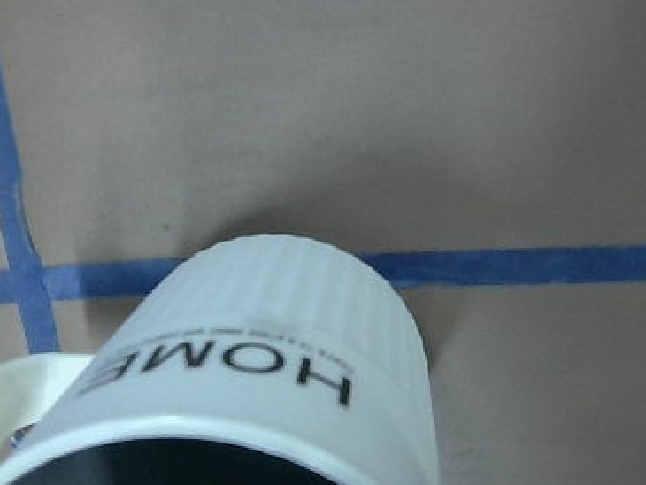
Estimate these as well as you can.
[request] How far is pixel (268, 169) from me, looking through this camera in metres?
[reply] 0.230
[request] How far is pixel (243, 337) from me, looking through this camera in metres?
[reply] 0.142
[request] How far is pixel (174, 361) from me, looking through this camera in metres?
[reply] 0.135
